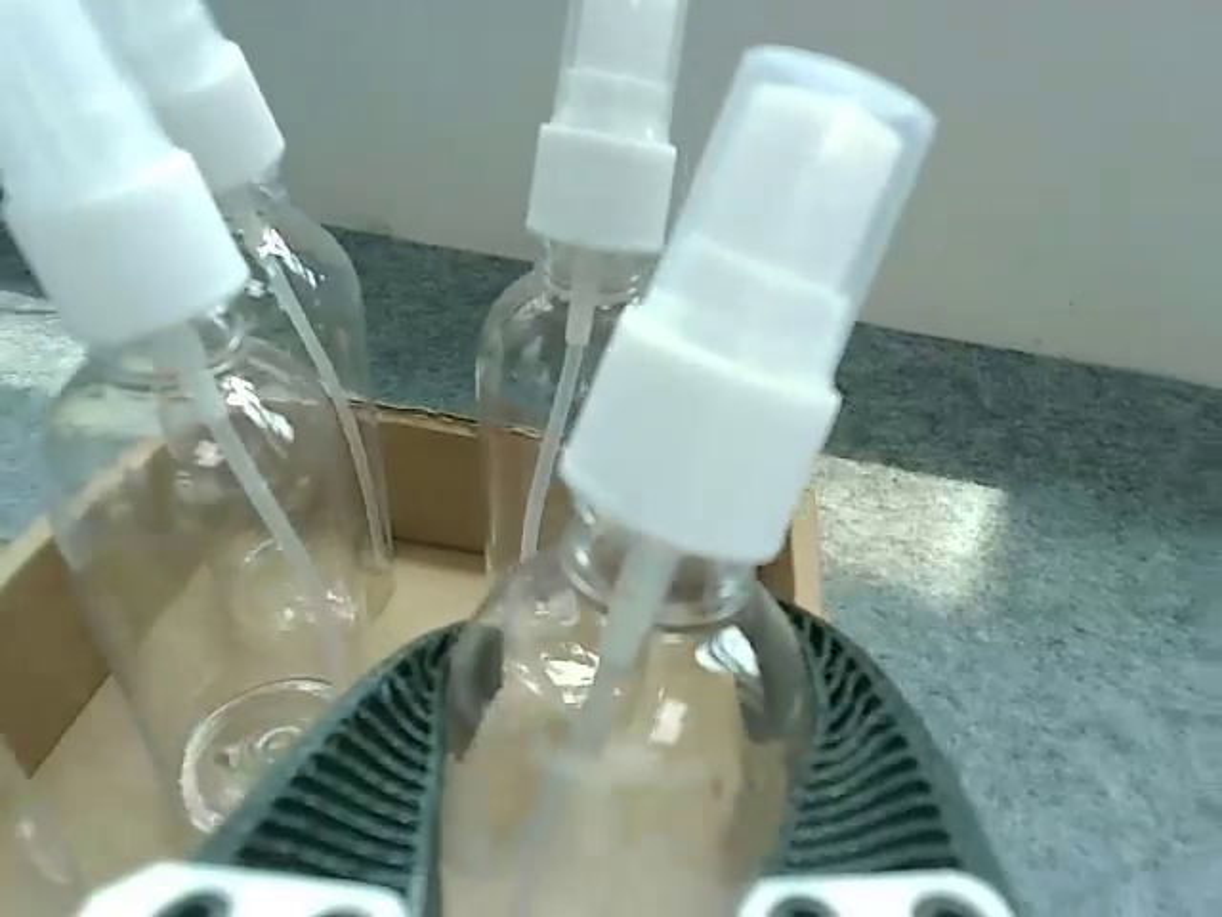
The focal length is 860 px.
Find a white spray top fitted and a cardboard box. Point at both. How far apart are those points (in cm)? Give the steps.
White spray top fitted: pixel (604, 157), depth: about 13.0 cm
Cardboard box: pixel (65, 721), depth: about 17.5 cm
Difference across the image: about 14.9 cm
Depth difference = 17.5 - 13.0 = 4.5 cm
Distance = sqrt(difference across the image^2 + depth difference^2) = sqrt(14.9^2 + 4.5^2) = 15.6 cm
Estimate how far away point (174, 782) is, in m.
0.159
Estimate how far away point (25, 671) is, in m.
0.163
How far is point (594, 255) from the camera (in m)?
0.136
